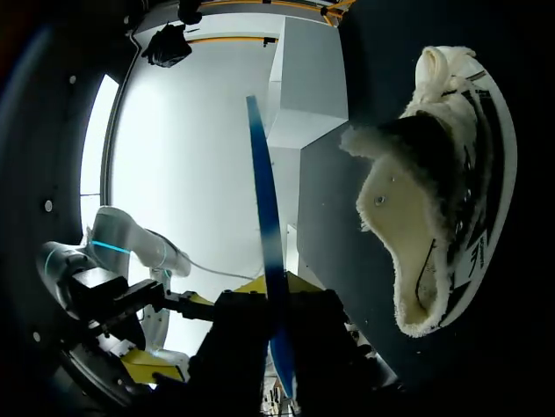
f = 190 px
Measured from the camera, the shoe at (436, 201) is 2.1in away.
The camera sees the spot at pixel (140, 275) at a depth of 53.7in.
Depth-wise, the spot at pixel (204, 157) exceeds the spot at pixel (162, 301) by 47.8in.
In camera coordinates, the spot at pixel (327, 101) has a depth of 12.3in.
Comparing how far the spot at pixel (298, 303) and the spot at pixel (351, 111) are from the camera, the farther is the spot at pixel (351, 111).
